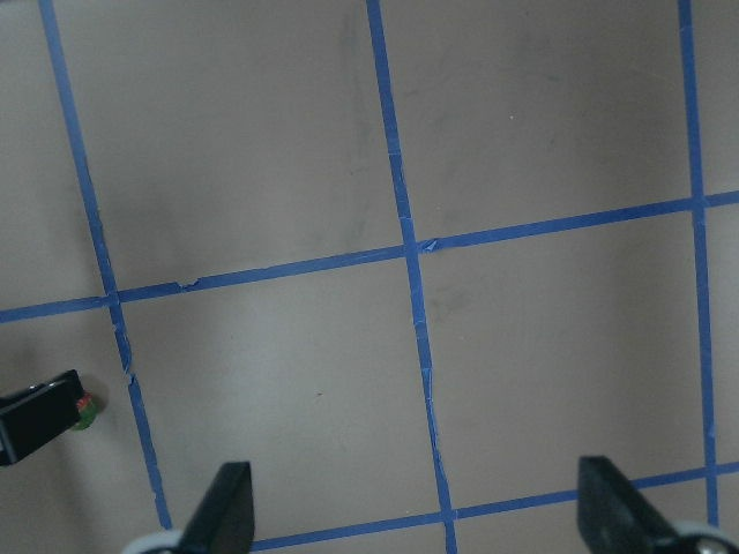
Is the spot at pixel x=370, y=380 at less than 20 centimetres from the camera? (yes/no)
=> No
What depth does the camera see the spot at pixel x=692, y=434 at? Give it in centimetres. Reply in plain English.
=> The camera sees the spot at pixel x=692, y=434 at a depth of 46.3 centimetres.
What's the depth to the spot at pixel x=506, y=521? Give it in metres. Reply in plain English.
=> Relative to the camera, the spot at pixel x=506, y=521 sits at a depth of 0.472 metres.
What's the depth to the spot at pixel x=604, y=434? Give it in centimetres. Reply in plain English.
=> The range from the camera to the spot at pixel x=604, y=434 is 46.1 centimetres.
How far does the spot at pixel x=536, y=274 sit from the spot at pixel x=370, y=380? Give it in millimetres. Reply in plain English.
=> As the crow flies, the spot at pixel x=370, y=380 to the spot at pixel x=536, y=274 is 162 millimetres.
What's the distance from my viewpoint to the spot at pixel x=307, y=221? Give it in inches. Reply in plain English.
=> The spot at pixel x=307, y=221 lies at roughly 16.7 inches from the camera.
